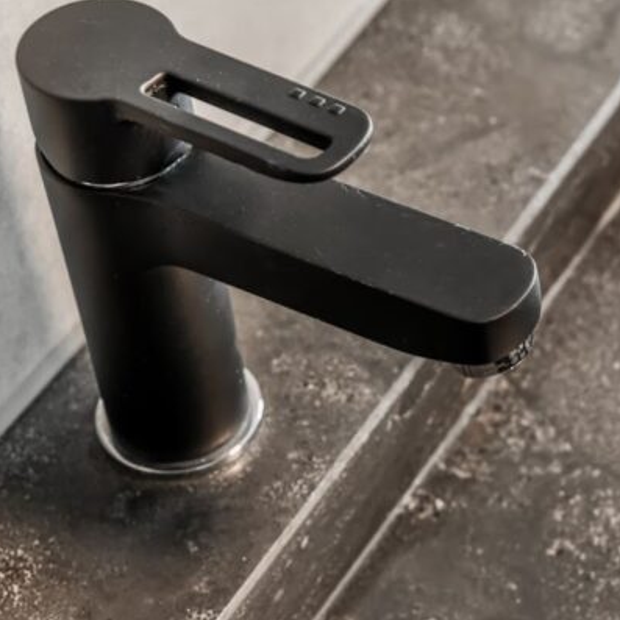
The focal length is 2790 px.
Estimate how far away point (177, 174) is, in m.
0.740
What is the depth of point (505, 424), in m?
0.904
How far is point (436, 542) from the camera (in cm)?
86.9
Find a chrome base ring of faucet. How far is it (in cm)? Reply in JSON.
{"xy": [200, 459], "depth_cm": 83.3}
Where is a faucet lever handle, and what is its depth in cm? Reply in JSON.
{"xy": [149, 94], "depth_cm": 71.7}
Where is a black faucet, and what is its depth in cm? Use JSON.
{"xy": [235, 230], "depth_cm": 72.9}
